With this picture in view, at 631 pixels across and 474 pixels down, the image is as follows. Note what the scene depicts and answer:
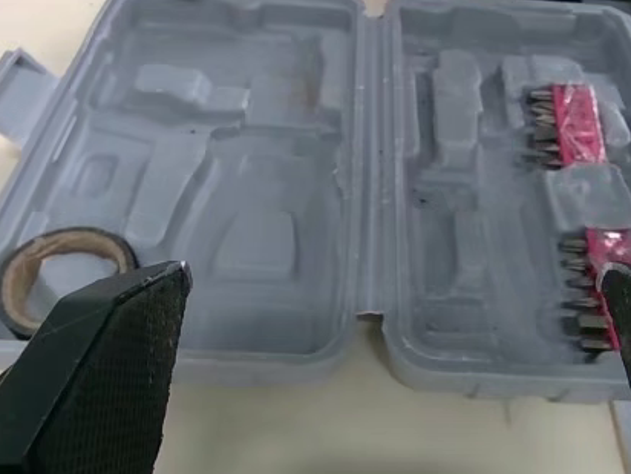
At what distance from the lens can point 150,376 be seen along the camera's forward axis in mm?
86

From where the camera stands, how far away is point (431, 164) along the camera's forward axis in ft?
0.76

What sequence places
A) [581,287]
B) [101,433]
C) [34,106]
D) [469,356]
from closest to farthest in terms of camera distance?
[101,433]
[469,356]
[581,287]
[34,106]

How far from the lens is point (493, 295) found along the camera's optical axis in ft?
0.65

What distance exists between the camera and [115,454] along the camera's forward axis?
7.3cm

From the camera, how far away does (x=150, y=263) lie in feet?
0.66

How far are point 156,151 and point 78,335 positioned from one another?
6.73 inches

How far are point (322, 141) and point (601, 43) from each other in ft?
0.50

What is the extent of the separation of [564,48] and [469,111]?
0.08 m

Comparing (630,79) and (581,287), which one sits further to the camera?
(630,79)

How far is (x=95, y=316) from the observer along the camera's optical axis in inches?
2.94

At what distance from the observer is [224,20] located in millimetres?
293

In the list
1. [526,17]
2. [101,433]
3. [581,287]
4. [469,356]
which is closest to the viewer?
[101,433]

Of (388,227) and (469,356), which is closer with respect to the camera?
(469,356)

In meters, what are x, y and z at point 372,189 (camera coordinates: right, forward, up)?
(0.020, 0.211, 0.017)

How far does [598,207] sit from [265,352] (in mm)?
125

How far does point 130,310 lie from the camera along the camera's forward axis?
79 mm

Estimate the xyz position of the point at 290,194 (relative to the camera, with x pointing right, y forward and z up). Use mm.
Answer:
(-9, 226, 16)

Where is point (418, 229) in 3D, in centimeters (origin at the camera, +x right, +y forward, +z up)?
(3.6, 21.2, 0.3)

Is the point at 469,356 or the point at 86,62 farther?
the point at 86,62

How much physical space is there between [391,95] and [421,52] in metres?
0.05

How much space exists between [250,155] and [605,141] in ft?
0.46

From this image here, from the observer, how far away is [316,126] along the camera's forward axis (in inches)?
9.69
